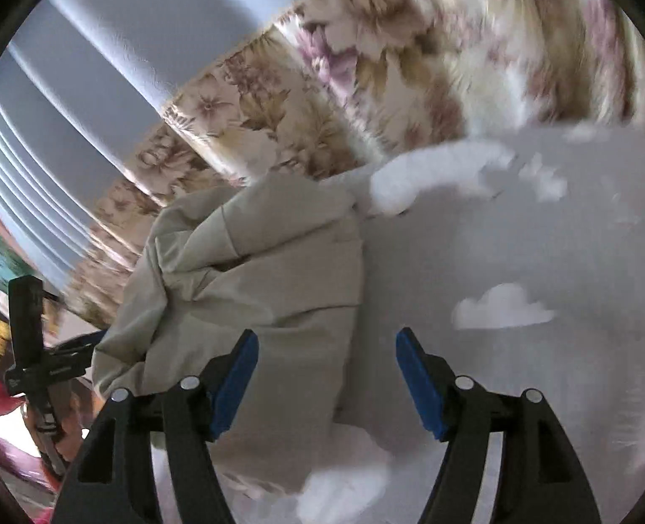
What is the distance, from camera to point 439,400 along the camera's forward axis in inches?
2.61

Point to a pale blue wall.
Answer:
(94, 71)

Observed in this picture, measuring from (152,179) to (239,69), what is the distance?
30.9 cm

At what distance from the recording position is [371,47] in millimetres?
236

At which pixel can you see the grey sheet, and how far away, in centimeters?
[514,248], 15.8 centimeters

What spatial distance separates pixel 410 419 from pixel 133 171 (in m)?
0.625

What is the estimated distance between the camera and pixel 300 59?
262mm

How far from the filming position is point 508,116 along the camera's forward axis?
238 mm

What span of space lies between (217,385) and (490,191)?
25.1 centimetres

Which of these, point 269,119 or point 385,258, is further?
point 269,119

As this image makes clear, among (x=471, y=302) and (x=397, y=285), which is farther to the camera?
(x=397, y=285)

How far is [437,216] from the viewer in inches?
8.69

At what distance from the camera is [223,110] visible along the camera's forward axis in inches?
12.89

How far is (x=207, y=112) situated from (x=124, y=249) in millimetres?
681

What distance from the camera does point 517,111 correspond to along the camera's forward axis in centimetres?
21.8

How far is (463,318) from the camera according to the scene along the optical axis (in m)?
0.160

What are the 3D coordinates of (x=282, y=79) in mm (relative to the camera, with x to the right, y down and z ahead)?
(-66, -297, 342)

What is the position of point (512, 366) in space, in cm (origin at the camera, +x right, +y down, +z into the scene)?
(11.9, 6.5, 12.0)

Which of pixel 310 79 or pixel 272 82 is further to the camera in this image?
pixel 272 82
